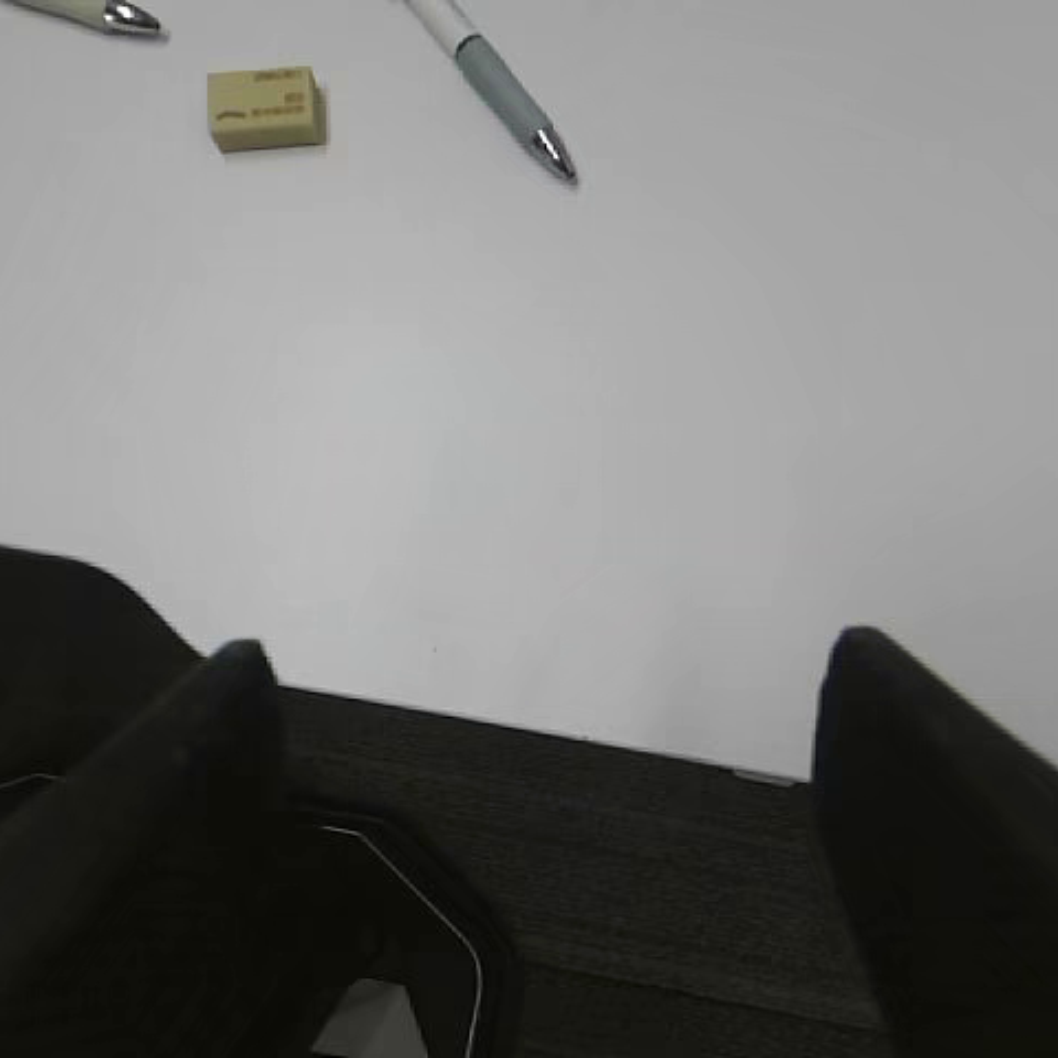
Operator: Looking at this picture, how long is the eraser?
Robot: approx. 0.03 m
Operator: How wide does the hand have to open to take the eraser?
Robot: approx. 0.02 m
